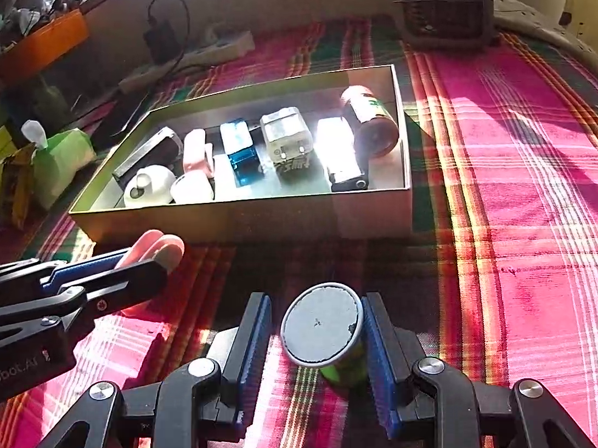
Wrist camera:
Hit the plaid cloth at pixel (562, 256) from its left side, as seen in the image: would it move toward the picture's middle?
No
If the image is split into two equal columns numbered 0 and 1 from the right, which holds the plaid cloth at pixel (562, 256), column 1 or column 0?
Column 0
